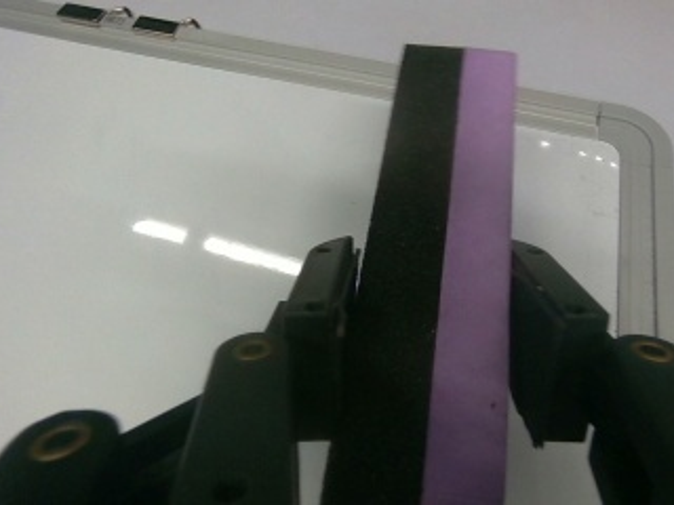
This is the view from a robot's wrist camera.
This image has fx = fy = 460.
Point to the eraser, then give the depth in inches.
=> (443, 261), 3.3 in
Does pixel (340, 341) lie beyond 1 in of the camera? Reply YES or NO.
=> YES
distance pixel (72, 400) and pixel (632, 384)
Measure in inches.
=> 5.3 in
